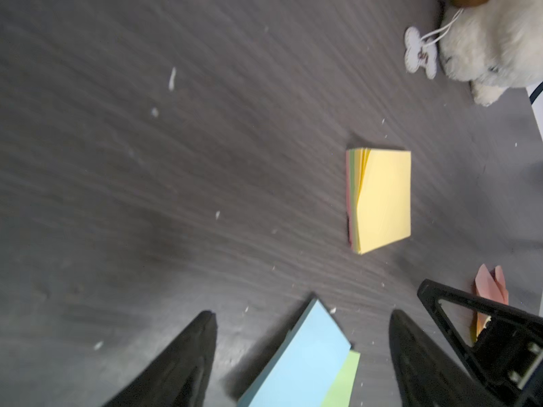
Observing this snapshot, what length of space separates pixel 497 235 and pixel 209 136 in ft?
1.491

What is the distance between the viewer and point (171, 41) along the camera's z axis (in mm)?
113

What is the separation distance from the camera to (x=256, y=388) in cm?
13.3

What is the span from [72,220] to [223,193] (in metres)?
0.061

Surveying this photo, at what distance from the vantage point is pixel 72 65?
99 millimetres

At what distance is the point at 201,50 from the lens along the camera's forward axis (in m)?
0.119

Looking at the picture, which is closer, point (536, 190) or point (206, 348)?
point (206, 348)

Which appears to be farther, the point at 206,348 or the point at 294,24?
the point at 294,24

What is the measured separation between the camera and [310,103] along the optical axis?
15.0 cm

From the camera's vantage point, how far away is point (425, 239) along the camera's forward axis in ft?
0.746

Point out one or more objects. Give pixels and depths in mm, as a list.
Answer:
- green square (342, 384): 171 mm

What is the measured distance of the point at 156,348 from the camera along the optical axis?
120 millimetres

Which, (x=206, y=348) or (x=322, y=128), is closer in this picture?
(x=206, y=348)

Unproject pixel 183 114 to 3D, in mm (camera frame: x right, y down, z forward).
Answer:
(-43, -42, 117)

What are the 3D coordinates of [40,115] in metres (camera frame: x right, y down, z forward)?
(-0.087, -0.031, 0.096)

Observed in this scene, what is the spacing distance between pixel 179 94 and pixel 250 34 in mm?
53

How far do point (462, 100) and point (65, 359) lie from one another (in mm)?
388

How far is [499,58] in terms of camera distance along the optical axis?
0.567ft
